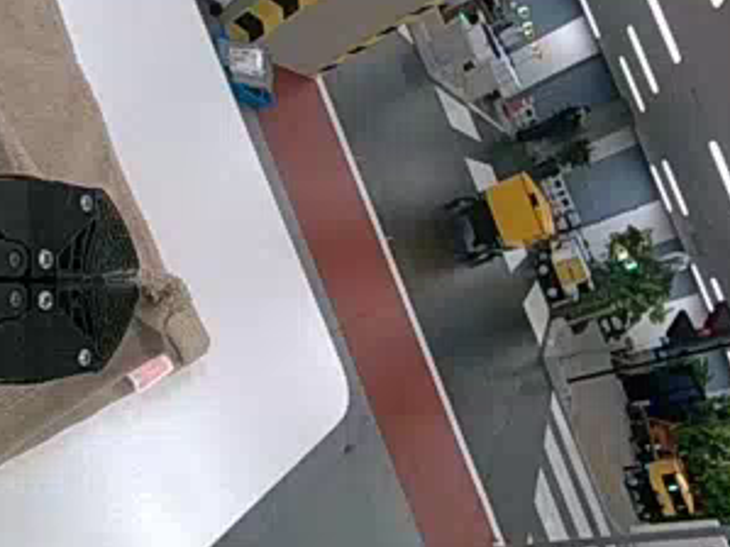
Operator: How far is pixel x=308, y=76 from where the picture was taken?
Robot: 2.94 meters
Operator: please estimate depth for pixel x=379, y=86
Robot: 4.30 meters
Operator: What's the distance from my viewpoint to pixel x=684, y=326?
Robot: 5.85 meters
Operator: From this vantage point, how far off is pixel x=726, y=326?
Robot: 5.62 meters
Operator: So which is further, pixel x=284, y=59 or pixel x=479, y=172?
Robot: pixel x=479, y=172
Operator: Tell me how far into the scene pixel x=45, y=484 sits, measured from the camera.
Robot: 0.23 meters
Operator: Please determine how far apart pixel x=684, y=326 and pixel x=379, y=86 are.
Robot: 4.12 meters
